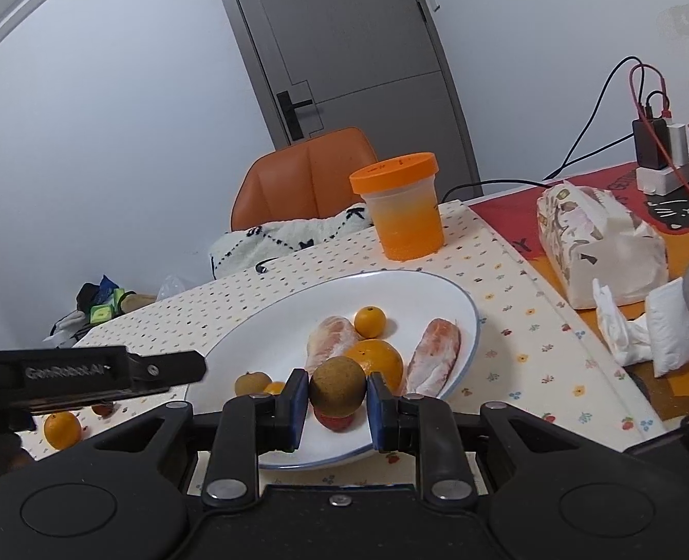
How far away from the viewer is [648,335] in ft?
0.579

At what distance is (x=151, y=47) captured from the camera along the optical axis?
1424 millimetres

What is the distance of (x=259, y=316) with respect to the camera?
32.8 cm

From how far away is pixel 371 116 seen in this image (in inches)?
64.11

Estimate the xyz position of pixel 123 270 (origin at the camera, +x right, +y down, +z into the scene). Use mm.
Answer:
(-1190, -56, 1825)

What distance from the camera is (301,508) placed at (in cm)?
5.3

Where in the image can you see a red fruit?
(335,421)

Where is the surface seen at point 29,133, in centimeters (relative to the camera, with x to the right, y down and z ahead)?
(-174.9, -82.8, 148.3)

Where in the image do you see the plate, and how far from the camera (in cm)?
(432, 282), 28.2 cm

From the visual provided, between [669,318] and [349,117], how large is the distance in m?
1.655

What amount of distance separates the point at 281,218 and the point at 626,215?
91.2cm

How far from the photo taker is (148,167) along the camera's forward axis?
64.82 inches

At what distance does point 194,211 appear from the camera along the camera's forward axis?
1.747m

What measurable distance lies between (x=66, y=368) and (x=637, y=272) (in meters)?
0.334

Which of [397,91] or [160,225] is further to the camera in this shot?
[160,225]

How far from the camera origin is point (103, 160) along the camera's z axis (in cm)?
160.4

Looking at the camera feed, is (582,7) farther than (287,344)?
Yes

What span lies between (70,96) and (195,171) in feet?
2.870

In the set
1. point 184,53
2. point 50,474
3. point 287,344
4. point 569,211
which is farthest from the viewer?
point 184,53
